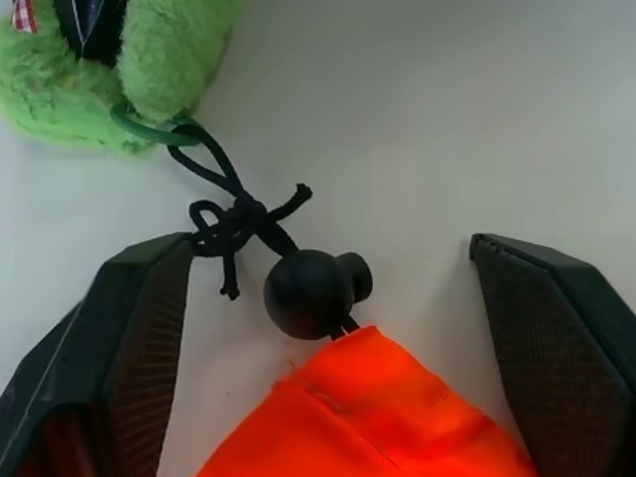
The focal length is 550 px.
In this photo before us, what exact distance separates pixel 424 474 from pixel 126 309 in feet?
0.178

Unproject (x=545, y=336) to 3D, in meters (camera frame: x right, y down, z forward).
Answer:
(0.032, 0.014, 0.080)

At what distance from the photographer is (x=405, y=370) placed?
9.8 cm

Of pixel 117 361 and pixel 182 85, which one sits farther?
pixel 182 85

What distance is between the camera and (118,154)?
14.4 cm

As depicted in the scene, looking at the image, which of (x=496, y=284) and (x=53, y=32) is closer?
(x=496, y=284)

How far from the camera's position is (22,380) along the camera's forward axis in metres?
0.062

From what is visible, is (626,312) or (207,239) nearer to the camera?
(626,312)

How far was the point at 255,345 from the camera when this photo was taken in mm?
116

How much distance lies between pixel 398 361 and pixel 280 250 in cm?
3.6

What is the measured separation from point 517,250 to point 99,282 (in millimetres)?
65

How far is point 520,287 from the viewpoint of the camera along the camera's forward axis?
89 mm

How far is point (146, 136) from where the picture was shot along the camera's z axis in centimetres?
13.0

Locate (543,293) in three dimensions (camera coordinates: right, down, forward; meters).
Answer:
(0.032, 0.008, 0.080)

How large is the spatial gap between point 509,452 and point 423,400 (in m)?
0.015

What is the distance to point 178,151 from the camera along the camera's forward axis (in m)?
0.137

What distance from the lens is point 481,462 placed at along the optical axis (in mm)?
90
